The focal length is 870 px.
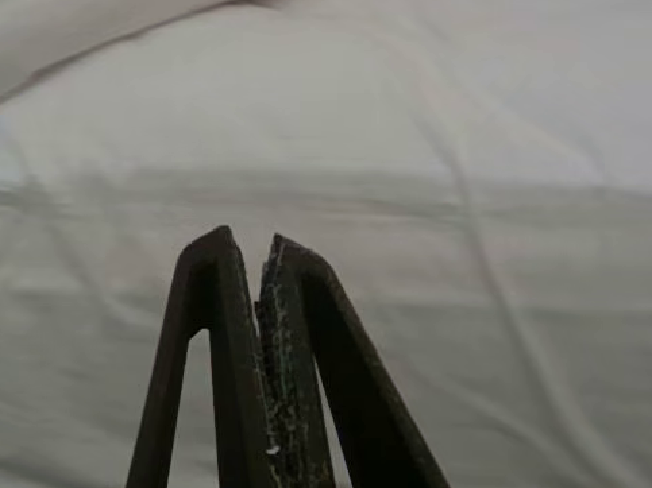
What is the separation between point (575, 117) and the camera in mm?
441

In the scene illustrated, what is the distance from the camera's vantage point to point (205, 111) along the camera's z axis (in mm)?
425

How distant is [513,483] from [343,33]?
26.1 centimetres

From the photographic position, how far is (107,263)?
41.2cm

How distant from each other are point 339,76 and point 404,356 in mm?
144

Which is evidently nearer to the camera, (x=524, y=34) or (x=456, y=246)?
(x=456, y=246)

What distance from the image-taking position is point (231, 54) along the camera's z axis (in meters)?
0.455

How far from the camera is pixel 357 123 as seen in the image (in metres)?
0.427

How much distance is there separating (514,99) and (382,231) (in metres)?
0.097

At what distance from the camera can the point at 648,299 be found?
1.400 ft

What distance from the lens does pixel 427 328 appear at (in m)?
0.429

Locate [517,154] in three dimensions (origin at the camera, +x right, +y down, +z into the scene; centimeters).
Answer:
(8.5, -4.0, 42.0)

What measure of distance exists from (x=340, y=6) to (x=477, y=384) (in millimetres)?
234

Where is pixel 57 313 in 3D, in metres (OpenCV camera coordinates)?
(-0.134, 0.034, 0.420)

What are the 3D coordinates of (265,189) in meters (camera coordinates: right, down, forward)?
(-0.030, -0.025, 0.413)

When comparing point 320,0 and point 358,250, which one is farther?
point 320,0

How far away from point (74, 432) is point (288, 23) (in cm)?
25.3

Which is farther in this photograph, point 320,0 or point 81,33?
point 320,0

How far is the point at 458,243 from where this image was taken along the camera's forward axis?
0.415m

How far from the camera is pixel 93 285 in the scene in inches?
16.34

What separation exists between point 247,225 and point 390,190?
6.8cm
